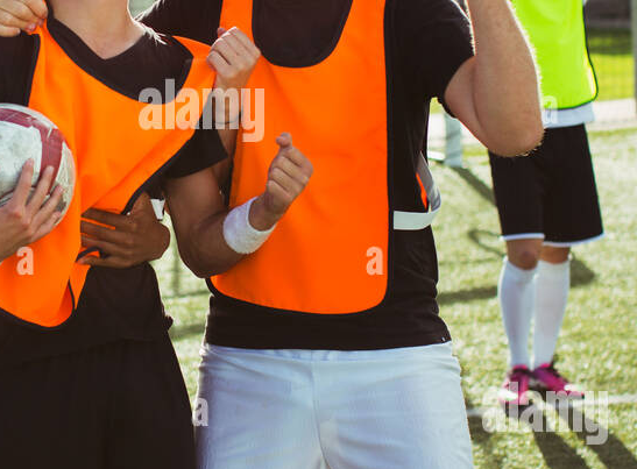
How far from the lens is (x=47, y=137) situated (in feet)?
7.76

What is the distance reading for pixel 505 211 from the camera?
222 inches

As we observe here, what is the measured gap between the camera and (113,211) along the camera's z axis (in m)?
2.62

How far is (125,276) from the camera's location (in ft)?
8.69

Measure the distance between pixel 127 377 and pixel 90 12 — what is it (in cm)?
73

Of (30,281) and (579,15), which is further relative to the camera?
(579,15)

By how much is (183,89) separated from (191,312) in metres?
4.95

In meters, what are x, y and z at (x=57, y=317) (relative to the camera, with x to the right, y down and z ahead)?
(-0.50, 0.16, 2.51)

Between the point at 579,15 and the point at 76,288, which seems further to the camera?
the point at 579,15

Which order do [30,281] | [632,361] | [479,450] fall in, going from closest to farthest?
1. [30,281]
2. [479,450]
3. [632,361]

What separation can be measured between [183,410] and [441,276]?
18.3ft

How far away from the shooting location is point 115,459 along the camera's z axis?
2578 mm

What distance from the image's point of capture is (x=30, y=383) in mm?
2491

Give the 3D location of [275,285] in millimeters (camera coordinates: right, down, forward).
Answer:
(-96, 112, 2907)

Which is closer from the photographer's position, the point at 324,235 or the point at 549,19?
the point at 324,235

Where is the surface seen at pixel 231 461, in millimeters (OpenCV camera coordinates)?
(-190, 490, 2868)

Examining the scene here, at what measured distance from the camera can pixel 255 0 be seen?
9.79 ft

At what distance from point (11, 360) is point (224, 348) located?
626 mm

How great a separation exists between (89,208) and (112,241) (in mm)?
86

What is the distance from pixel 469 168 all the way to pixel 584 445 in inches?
275

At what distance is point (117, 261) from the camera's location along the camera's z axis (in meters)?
2.59

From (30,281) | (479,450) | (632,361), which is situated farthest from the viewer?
(632,361)

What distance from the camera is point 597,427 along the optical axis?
543 centimetres
